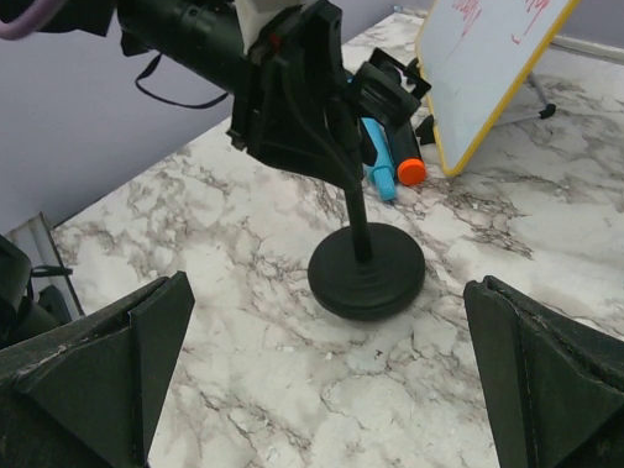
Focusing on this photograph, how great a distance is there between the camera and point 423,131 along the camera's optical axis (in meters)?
0.587

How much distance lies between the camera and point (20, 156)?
2.381 feet

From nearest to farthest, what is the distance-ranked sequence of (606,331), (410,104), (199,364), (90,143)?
(410,104) < (606,331) < (199,364) < (90,143)

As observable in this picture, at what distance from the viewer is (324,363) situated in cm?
44.0

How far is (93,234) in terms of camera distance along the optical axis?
70.2cm

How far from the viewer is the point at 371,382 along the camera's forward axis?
0.413m

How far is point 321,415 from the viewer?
408 millimetres

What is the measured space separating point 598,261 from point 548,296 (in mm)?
60

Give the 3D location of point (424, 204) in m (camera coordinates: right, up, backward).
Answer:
(0.126, 0.033, -0.533)

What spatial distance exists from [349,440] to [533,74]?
521 millimetres

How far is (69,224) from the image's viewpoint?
74.0 centimetres

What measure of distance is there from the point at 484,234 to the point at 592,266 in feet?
0.339

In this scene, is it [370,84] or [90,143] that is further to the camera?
[90,143]

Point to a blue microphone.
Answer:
(382, 166)

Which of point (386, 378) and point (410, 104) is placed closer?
point (410, 104)

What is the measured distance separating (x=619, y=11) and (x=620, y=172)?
0.864 feet

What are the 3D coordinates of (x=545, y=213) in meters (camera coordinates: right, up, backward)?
(0.236, 0.021, -0.473)

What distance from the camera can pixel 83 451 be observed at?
9.5cm
